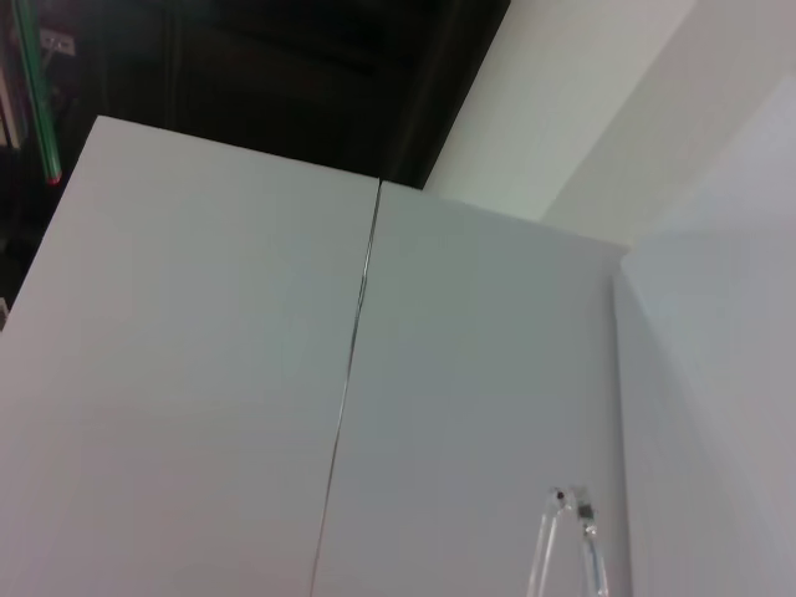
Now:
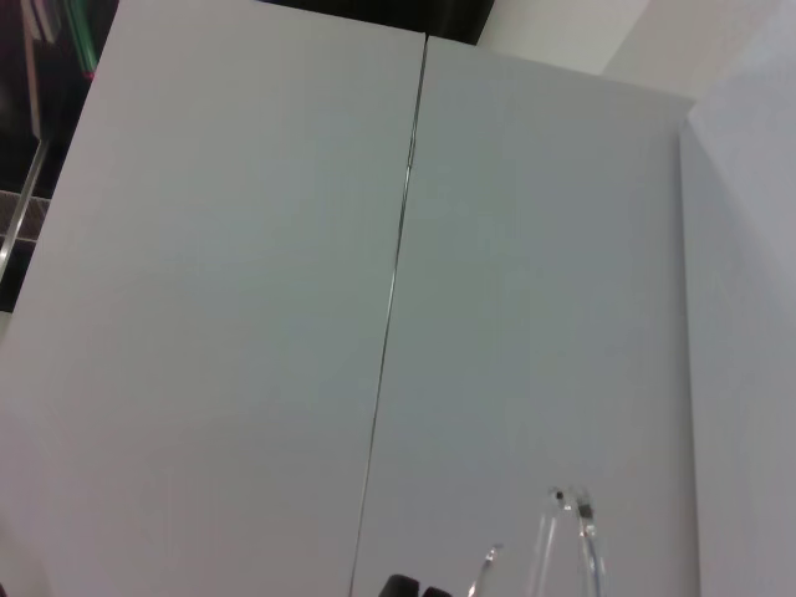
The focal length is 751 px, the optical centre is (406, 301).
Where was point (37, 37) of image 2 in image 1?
[3, 144]
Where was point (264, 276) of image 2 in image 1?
[212, 408]
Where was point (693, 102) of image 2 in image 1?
[625, 251]
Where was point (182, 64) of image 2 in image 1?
[146, 199]
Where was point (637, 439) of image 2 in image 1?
[576, 580]
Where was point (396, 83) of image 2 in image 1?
[350, 224]
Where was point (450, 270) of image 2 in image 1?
[397, 404]
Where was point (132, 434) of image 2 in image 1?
[65, 572]
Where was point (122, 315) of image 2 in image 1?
[65, 446]
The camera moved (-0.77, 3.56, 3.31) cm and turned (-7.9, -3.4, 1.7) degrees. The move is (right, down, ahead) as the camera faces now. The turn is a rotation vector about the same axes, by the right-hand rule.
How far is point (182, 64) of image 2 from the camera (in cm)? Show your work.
In image 1: (146, 199)
Lens distortion: small
With the camera's turn undone = (146, 199) rotated by (7.9, 3.4, -1.7) degrees = (184, 101)
Disparity in y = 101 - 64 = 37 px
Pixels from centre = 101 - 301 = -200 px
Depth = (focal length * move down - pixels from centre * move ahead) / disparity = (751 * 3.56 - (-200) * 3.31) / 37 = (2673.56 - (-662)) / 37 = 3335.56 / 37 = 90.2 cm
